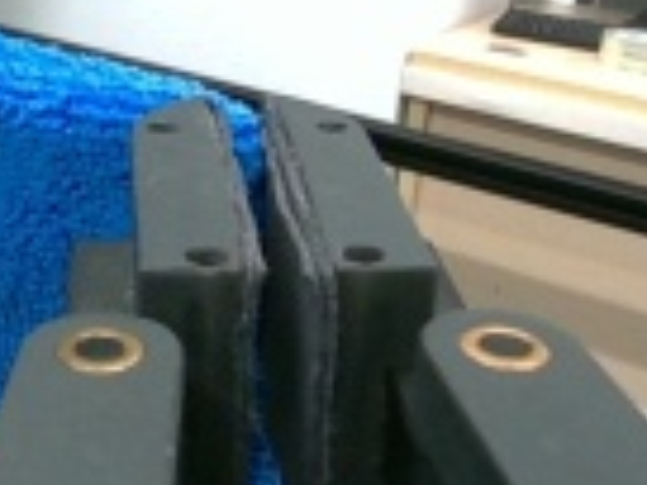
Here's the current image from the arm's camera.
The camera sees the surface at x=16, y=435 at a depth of 0.060 m.
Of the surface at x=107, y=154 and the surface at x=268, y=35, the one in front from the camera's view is the surface at x=107, y=154.
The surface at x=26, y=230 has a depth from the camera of 0.136 m.
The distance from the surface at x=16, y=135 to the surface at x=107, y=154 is 0.016 m.
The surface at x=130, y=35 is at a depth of 1.650 m.
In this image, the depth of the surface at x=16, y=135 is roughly 0.128 m.
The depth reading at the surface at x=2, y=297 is 0.145 m.
